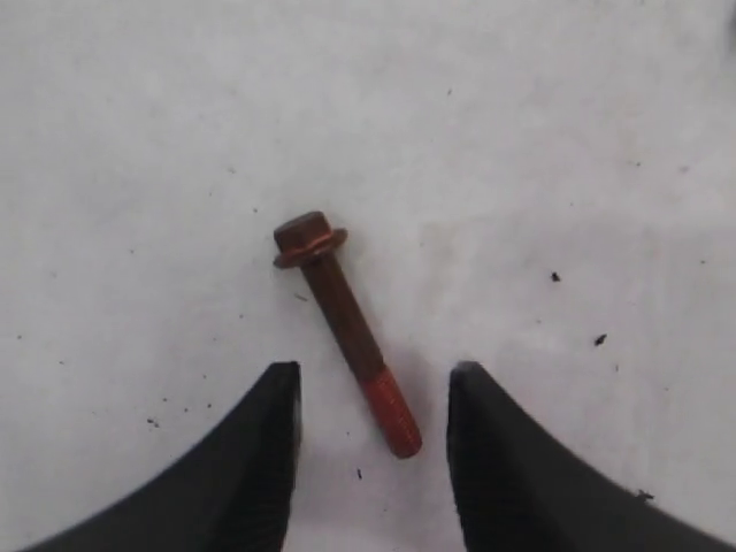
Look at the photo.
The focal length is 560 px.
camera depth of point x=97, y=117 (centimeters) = 15
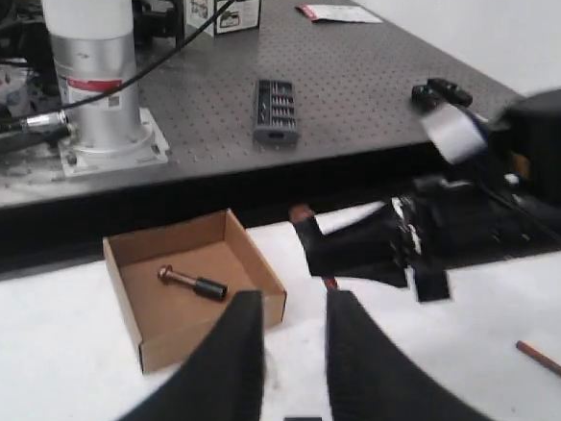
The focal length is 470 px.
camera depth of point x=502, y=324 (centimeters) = 55
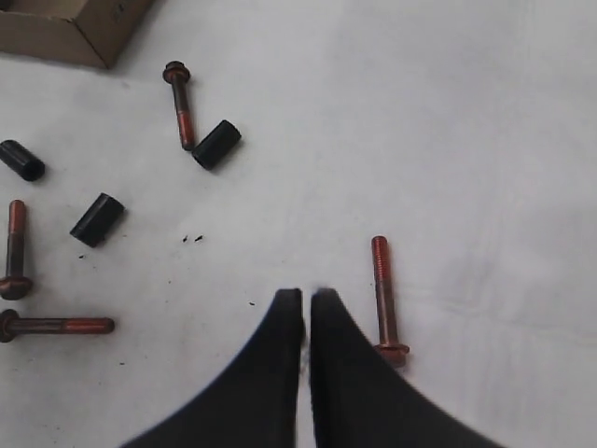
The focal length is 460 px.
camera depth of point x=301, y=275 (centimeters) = 28
